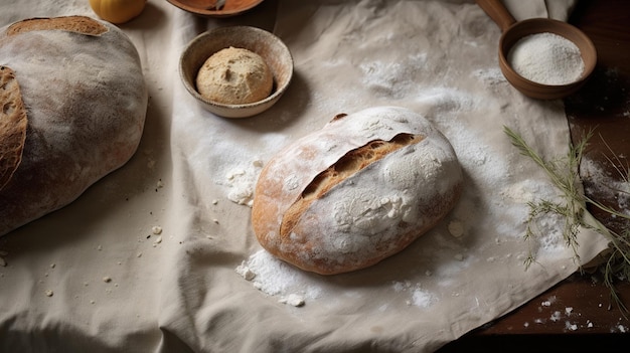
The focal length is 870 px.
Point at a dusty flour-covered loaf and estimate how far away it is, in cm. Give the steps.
Position in the image: (356, 191)
Edges: (256, 233), (451, 149)
Size in the image = √((451 - 256)² + (233 - 149)²) = 212 px
True size ≈ 21.5 cm
Distance = focal length · true size / size in the image = 870 · 21.5 / 212 = 88.2 cm
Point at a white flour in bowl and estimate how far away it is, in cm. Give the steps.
Position in the image: (546, 59)
Edges: (508, 52), (583, 65)
Size in the image = √((583 - 508)² + (65 - 52)²) = 76 px
True size ≈ 8.8 cm
Distance = focal length · true size / size in the image = 870 · 8.8 / 76 = 100.7 cm
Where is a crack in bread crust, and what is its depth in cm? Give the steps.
Position in the image: (342, 174)
Edges: (280, 225), (419, 135)
Size in the image = √((419 - 280)² + (225 - 135)²) = 166 px
True size ≈ 16.8 cm
Distance = focal length · true size / size in the image = 870 · 16.8 / 166 = 88.0 cm
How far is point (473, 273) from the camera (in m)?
0.898
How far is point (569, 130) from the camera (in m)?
0.999
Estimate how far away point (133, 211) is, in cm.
94.0
